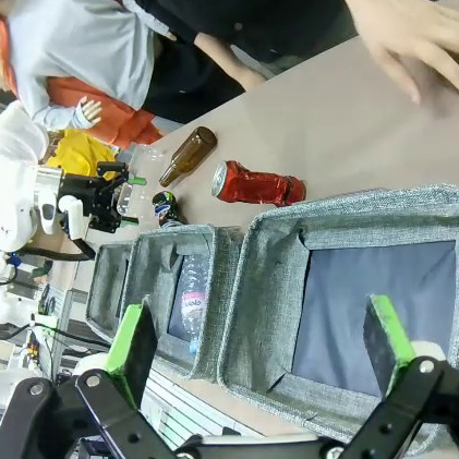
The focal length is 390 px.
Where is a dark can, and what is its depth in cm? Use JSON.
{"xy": [168, 214], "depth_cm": 83.8}
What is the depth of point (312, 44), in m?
0.747
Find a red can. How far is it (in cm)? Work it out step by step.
Pixel: (237, 183)
Edges: (254, 203), (263, 172)
Apparent size = √((263 - 254)² + (203 - 172)²) = 32 px
Physical size ≈ 4.4 cm
Distance = focal length × physical size / apparent size = 390 × 4.4 / 32 = 53.6 cm
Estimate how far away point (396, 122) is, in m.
0.463
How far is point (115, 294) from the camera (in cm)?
100.5
